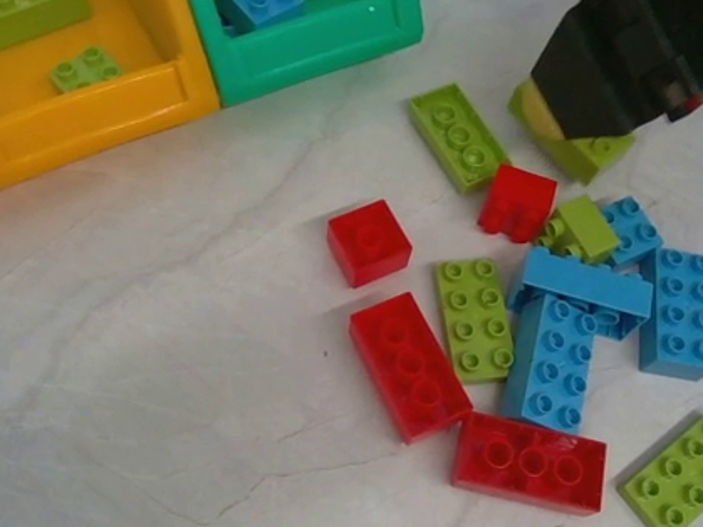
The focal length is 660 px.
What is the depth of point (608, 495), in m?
0.310
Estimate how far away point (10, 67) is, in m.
0.358
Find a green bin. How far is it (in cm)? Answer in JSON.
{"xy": [321, 47], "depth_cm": 34.4}
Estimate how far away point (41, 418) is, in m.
0.297
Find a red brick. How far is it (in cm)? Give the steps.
Pixel: (529, 459)
Opposite edges: (457, 445), (603, 480)
Size in pixels = √((603 - 457)² + (480 - 445)²) = 150 px
True size ≈ 6.7 cm
Depth = focal length × true size / size in pixels = 660 × 6.7 / 150 = 29.5 cm
